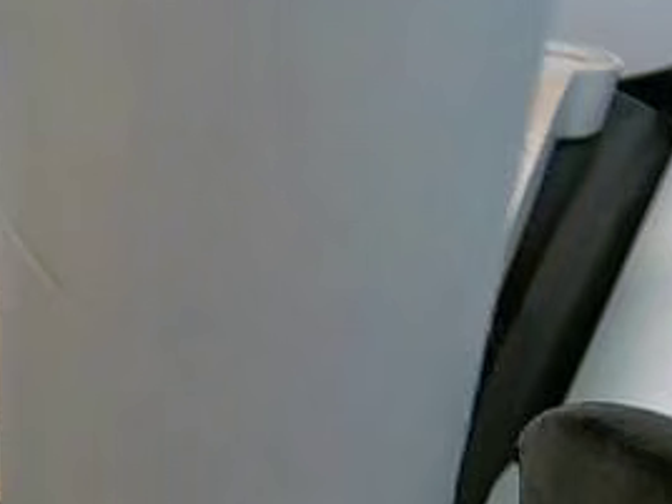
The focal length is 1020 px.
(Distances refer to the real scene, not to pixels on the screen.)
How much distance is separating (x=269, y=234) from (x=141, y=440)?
0.051ft

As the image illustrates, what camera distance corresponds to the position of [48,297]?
62mm

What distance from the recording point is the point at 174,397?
6.1 cm

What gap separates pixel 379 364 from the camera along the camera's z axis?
6.4 centimetres

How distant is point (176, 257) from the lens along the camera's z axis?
59 mm

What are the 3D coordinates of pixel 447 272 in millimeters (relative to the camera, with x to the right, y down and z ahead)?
(7, 1, 64)

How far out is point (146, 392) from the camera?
61 millimetres

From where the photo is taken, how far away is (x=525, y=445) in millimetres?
106

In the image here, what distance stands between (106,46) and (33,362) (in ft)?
0.07

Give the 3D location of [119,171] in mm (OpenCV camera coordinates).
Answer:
(-12, -5, 58)

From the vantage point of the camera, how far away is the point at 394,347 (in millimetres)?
64

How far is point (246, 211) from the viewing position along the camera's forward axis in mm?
58

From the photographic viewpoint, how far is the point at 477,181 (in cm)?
6.4

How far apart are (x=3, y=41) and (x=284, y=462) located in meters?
0.03

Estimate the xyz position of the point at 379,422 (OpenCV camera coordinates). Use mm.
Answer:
(3, 11, 65)

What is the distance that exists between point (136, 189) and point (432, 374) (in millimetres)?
23

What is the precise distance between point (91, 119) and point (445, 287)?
0.078ft
